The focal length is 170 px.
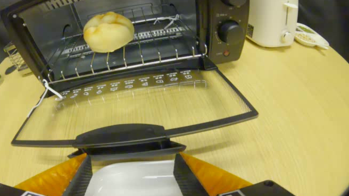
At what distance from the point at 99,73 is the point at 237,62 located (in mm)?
242

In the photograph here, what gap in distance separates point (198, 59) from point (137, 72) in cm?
9.4

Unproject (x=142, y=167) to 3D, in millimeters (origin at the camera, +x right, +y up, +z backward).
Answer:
(-29, -82, -162)

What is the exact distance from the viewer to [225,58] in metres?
0.264

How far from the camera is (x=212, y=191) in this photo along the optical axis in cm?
8.6

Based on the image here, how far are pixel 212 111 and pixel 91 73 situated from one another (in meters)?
0.180

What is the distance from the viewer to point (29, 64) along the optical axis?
0.184 metres

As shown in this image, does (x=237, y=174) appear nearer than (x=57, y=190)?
No

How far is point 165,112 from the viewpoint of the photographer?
227 millimetres

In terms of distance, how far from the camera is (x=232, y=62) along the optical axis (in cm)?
30.7

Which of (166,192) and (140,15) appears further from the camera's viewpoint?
(140,15)

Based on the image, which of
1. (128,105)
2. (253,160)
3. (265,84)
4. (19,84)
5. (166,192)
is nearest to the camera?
(166,192)

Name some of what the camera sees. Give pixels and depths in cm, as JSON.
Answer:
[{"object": "door handle", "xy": [124, 136], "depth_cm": 15.4}]

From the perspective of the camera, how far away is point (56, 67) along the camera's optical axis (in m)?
0.230

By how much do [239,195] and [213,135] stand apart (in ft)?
0.422

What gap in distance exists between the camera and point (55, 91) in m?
0.213

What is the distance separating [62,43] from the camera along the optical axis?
271 mm

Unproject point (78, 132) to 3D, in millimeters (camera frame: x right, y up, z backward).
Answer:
(-123, -53, -199)
